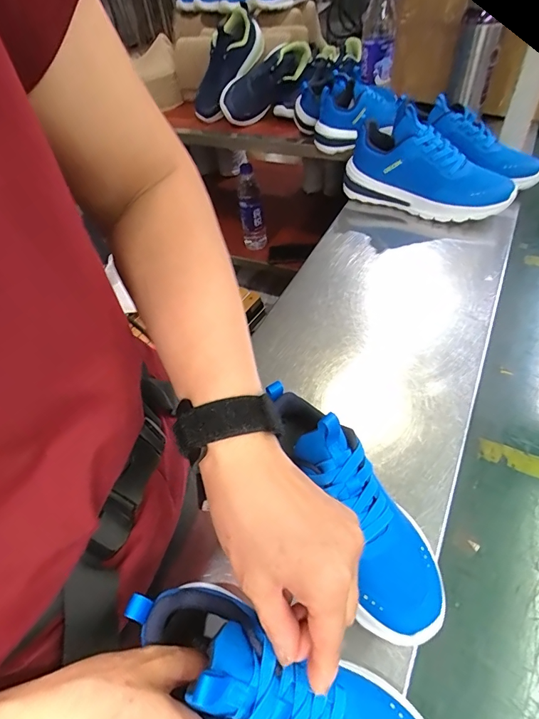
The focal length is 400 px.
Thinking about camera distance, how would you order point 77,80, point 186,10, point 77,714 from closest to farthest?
point 77,714
point 77,80
point 186,10

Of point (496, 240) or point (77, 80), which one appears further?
point (496, 240)

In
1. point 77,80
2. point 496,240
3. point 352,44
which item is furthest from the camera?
point 352,44

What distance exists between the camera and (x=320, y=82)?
0.88m

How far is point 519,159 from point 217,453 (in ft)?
2.68

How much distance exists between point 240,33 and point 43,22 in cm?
91.0

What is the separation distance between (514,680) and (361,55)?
40.29 inches

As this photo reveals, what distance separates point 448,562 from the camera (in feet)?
1.15

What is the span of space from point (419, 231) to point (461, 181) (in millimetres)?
92

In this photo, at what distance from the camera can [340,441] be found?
295mm

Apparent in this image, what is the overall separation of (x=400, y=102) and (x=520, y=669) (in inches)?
30.84

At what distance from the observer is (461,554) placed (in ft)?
1.16

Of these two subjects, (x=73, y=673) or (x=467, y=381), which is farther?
(x=467, y=381)

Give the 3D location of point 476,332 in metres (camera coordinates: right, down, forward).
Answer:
(0.249, -0.032, 0.479)

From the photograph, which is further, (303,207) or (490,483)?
(303,207)

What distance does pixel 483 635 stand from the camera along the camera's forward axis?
1.029 ft

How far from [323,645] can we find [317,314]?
0.40m

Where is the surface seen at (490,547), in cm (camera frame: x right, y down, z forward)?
(19.7, 16.8, 35.3)

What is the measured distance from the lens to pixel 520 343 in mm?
502

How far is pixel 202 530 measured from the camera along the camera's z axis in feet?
1.20

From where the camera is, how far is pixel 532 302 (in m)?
0.56

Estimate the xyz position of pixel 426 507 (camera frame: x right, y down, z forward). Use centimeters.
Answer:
(13.9, 13.1, 35.0)

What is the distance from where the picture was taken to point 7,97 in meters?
0.15
